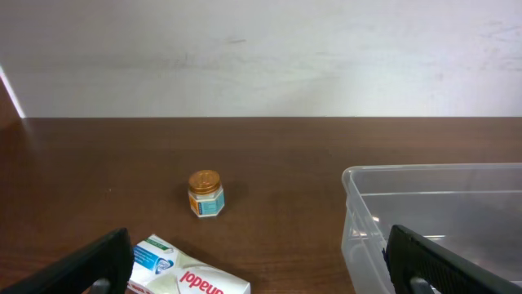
### Which way, left or right, should the white toothpaste box near (169, 273) be dragged across the image to reach the container near (455, 201)?
Right.

### Out of reach or not: with a 50 centimetres straight-line reach from the fingertips, is the jar near (205, 189) out of reach? (yes/no)
No.

### Which vertical direction, in this photo, should the gripper move to put distance between itself and the white toothpaste box near (169, 273)?
Up.

### Which vertical direction in the frame gets the white toothpaste box near (169, 273) over to the container near (455, 201)?
Up.

